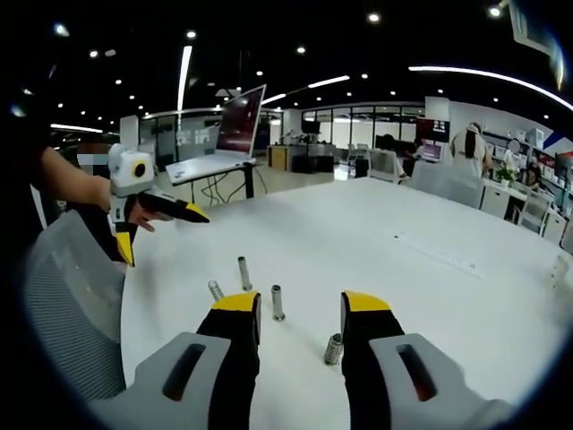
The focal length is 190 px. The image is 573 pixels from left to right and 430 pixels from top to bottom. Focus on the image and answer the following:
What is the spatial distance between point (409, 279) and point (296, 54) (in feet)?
14.182

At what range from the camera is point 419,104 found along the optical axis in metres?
3.869

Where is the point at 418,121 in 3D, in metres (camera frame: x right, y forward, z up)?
(2.197, 2.554, 1.589)

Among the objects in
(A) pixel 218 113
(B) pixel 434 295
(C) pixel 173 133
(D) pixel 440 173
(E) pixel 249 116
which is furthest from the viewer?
(A) pixel 218 113

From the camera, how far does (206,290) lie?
261 mm

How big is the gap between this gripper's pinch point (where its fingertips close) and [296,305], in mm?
140

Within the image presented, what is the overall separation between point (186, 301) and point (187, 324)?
0.047 meters

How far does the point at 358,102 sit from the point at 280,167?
3.231 metres

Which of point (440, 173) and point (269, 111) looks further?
point (269, 111)

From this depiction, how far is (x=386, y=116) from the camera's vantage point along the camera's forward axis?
15.358ft

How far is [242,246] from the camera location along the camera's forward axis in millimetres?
392

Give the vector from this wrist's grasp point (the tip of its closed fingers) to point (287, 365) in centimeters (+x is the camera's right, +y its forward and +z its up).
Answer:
(-1.1, 3.2, -10.7)

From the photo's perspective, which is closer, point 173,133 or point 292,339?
point 292,339

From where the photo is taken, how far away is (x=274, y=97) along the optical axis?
4961 millimetres

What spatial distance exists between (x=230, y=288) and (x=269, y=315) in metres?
0.084

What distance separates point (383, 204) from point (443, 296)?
1.531 ft

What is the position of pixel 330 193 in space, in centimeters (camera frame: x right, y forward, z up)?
(15.0, 76.7, 7.1)

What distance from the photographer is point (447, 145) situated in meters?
2.213

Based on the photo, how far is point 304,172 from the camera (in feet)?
16.534

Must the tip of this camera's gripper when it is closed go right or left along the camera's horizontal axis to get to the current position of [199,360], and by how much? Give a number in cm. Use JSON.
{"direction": "left", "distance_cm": 3.8}

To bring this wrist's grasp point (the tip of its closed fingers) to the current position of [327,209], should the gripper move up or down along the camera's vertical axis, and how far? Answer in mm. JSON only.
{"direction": "up", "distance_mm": 68}

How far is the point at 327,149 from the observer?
535.3cm

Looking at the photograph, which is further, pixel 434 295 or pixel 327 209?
pixel 327 209

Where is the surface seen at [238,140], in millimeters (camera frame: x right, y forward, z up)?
(-188, 590, 240)

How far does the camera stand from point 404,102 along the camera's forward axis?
418.2 cm

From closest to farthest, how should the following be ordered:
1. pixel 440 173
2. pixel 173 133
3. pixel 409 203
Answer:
pixel 409 203 < pixel 440 173 < pixel 173 133

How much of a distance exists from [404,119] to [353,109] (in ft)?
5.394
